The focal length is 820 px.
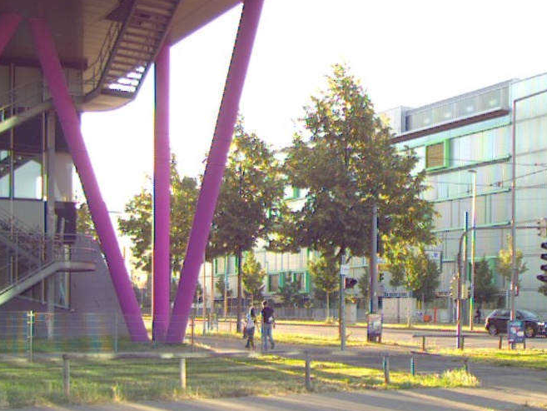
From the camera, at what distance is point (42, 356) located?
74.4ft

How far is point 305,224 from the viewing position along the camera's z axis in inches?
1590

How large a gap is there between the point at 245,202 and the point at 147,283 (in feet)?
54.6

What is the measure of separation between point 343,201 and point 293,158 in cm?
471

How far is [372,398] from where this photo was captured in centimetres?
1352

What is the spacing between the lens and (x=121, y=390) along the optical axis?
43.8ft

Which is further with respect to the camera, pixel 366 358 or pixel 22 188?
pixel 22 188

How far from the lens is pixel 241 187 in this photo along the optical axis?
5092cm

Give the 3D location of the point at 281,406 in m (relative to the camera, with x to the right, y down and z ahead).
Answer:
(0.12, 2.95, 12.34)

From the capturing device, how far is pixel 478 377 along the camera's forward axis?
62.4 ft

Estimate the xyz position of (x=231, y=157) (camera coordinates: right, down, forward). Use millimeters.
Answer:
(-2720, -2842, 53606)

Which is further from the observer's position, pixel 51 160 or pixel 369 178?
pixel 369 178

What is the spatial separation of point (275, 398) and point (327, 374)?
5.39 metres

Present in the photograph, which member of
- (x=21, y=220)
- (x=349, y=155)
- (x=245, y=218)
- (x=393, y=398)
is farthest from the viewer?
(x=245, y=218)

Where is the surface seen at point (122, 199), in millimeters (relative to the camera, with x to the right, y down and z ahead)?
(-10767, -323, 58700)

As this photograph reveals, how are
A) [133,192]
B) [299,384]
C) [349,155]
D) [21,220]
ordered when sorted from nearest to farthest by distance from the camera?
[299,384] < [21,220] < [349,155] < [133,192]

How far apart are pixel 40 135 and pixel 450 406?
28083 mm

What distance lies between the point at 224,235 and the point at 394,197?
45.1 feet

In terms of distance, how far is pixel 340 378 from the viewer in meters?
16.1

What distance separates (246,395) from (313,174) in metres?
26.3

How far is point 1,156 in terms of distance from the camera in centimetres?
4037

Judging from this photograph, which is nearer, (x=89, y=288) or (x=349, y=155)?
(x=89, y=288)

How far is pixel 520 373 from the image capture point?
19.7 metres
